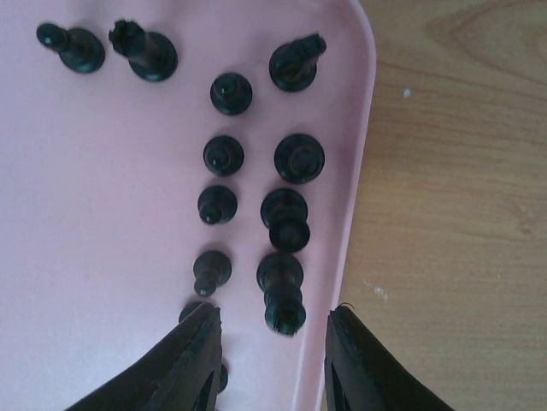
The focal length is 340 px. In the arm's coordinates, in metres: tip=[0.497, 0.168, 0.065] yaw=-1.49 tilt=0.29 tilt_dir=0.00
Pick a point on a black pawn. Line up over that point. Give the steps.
Black pawn: pixel (79, 47)
Where the gripper would land: (276, 304)
Offset right in the picture ≈ -0.068 m
Offset up in the picture ≈ 0.084 m
Picture right, in the arm's axes = (cos(yaw), sin(yaw)) = (cos(-1.49), sin(-1.49)) = (0.081, -0.997)
Picture up, in the arm's axes = (-sin(yaw), cos(yaw)) = (0.997, 0.081)
Move = offset right × picture right + offset up × picture up = -0.068 × (0.081, -0.997) + 0.084 × (0.997, 0.081) = (0.078, 0.075) m
New position = tip + move = (0.497, 0.168) + (0.078, 0.075) = (0.575, 0.243) m
Distance to move = √(0.078² + 0.075²) = 0.108 m
Lined up before the move (within 0.02 m)? 0.108 ≥ 0.02, so no
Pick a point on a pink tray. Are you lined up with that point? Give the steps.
Pink tray: pixel (105, 175)
Where the gripper would land: (276, 304)
Offset right in the picture ≈ -0.068 m
Offset up in the picture ≈ 0.039 m
Picture right, in the arm's axes = (cos(yaw), sin(yaw)) = (cos(-1.49), sin(-1.49)) = (0.081, -0.997)
Picture up, in the arm's axes = (-sin(yaw), cos(yaw)) = (0.997, 0.081)
Move = offset right × picture right + offset up × picture up = -0.068 × (0.081, -0.997) + 0.039 × (0.997, 0.081) = (0.033, 0.071) m
New position = tip + move = (0.497, 0.168) + (0.033, 0.071) = (0.530, 0.239) m
Distance to move = √(0.033² + 0.071²) = 0.078 m
Lined up (within 0.02 m)? 0.078 ≥ 0.02, so no
